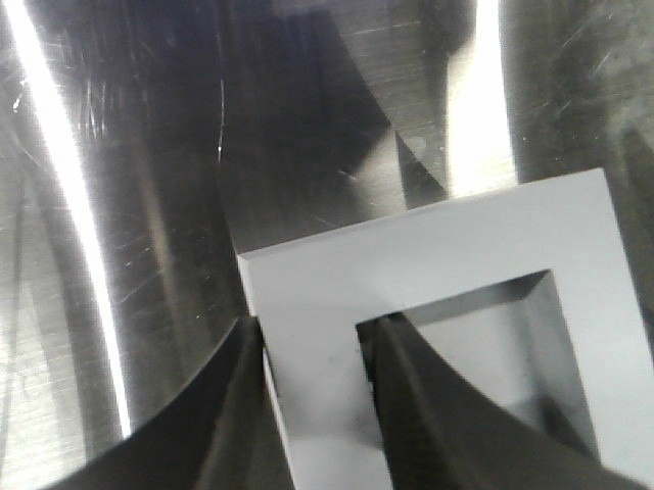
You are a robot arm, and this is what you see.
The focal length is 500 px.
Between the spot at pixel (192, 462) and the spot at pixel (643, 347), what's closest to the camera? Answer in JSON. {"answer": "spot at pixel (192, 462)"}
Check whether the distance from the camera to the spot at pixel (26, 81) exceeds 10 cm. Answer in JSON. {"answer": true}
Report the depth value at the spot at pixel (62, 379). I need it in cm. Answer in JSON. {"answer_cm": 16.6}
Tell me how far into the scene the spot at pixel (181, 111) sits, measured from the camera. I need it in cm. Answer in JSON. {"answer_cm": 17.5}
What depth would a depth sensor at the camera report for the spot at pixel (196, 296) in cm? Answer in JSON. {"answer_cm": 17.7}
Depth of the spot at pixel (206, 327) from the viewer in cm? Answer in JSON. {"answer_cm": 17.7}
